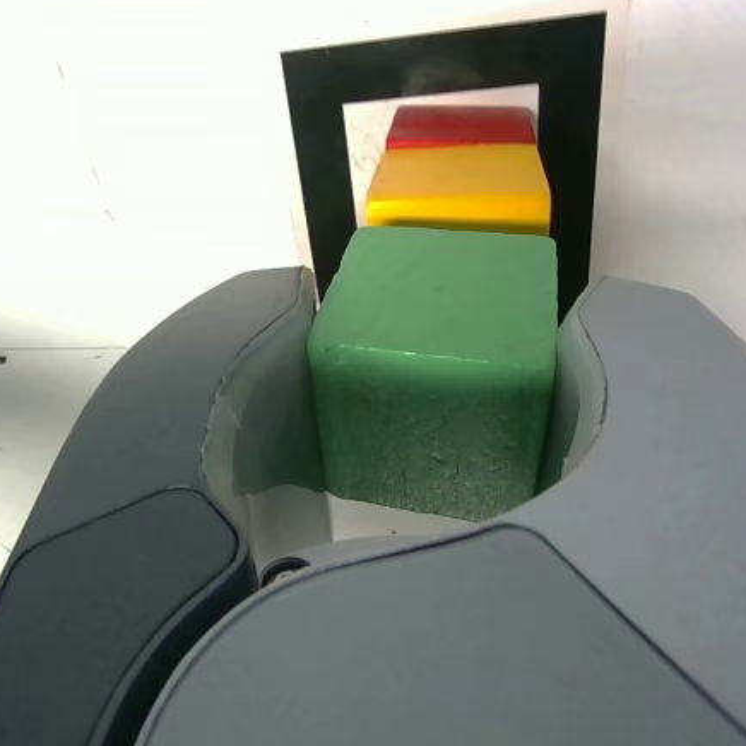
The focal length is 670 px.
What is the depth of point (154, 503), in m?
0.074
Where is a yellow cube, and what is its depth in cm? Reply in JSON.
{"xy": [474, 185], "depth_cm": 15.1}
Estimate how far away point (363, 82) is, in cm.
21.3
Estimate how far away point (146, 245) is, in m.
0.261
